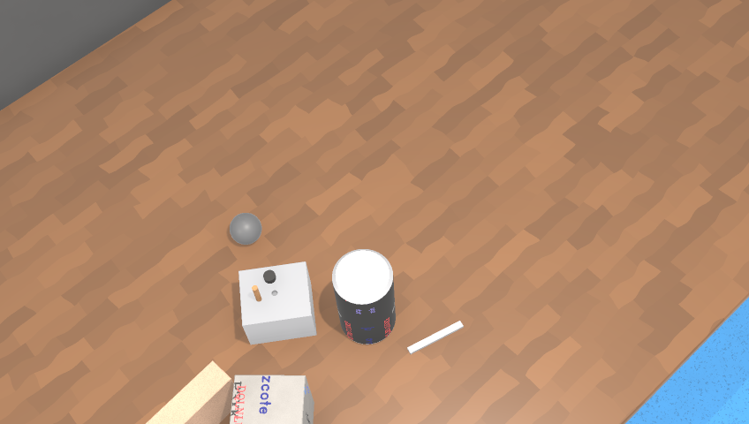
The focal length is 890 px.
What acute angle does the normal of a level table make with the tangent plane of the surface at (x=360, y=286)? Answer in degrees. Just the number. 90
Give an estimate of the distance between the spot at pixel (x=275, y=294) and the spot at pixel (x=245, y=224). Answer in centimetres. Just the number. 11.1
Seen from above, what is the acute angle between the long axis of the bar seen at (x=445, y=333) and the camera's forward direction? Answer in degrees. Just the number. 67
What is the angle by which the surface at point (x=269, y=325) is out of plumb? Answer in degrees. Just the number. 2
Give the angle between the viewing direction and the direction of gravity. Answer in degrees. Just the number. 30
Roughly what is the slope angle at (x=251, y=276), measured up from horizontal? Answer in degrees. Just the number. 0
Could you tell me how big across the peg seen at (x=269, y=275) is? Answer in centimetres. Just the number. 1.4
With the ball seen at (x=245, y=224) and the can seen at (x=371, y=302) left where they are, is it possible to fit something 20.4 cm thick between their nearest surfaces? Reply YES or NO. NO
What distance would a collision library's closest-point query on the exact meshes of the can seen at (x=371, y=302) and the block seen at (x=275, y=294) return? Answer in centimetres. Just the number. 2.9
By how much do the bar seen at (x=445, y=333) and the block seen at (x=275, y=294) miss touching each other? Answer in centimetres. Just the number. 10.8
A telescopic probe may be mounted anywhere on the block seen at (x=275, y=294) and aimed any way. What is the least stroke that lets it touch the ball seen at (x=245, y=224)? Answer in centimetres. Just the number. 5.7
